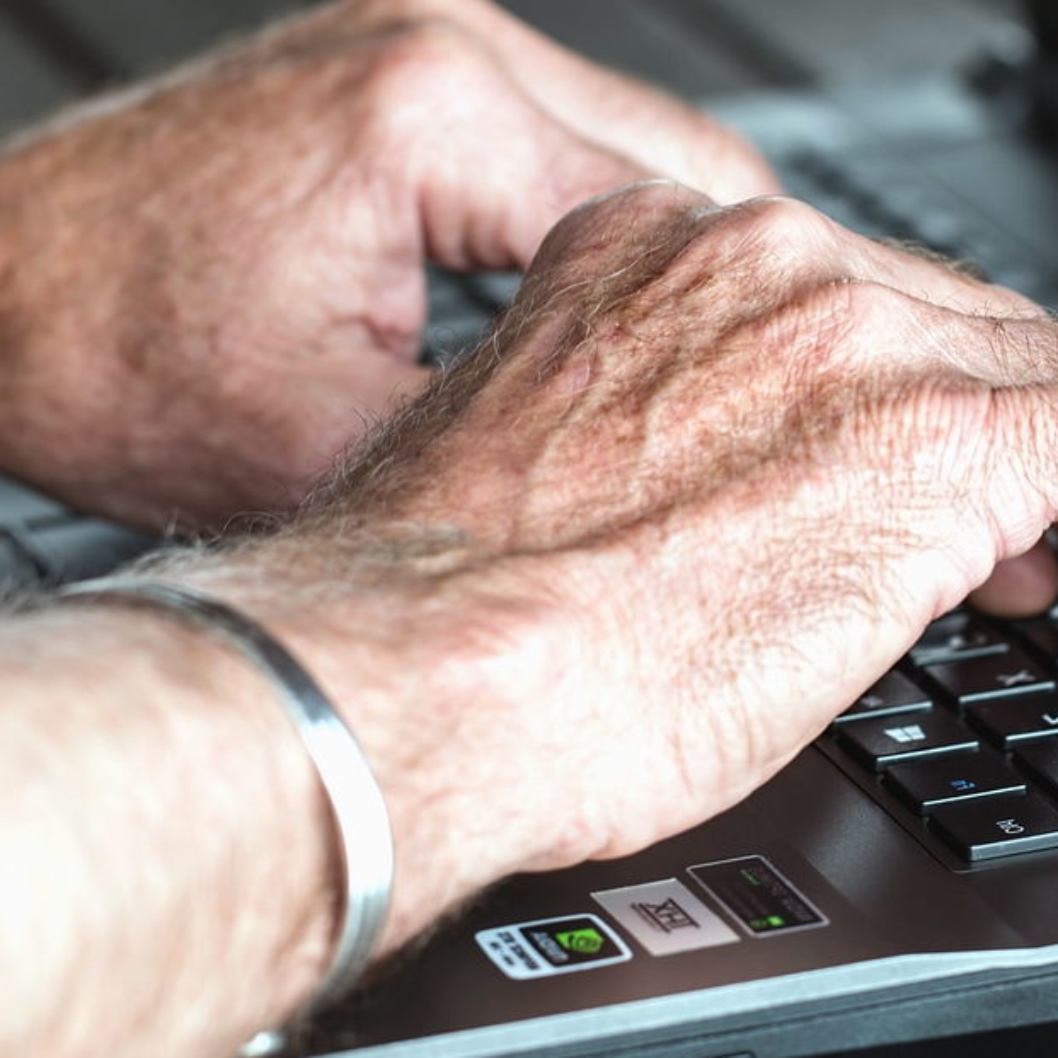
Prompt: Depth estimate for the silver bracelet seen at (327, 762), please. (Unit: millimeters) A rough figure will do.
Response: 375 millimetres

